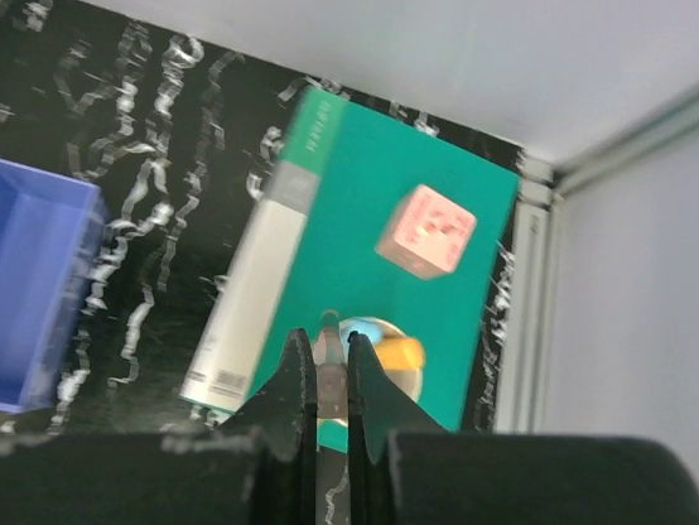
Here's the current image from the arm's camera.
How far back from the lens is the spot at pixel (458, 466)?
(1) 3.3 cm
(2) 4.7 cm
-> (1)
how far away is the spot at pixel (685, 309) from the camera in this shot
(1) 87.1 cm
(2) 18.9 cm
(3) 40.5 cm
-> (3)
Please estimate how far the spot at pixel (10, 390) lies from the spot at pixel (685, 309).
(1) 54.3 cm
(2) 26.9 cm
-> (1)
